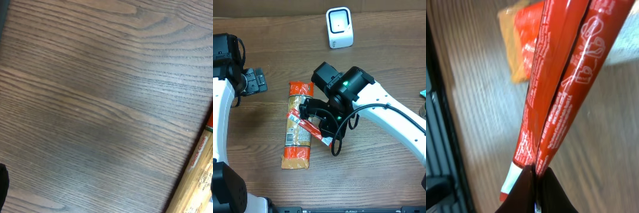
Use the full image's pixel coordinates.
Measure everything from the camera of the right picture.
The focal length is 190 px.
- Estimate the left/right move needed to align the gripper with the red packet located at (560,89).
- 8 mm right
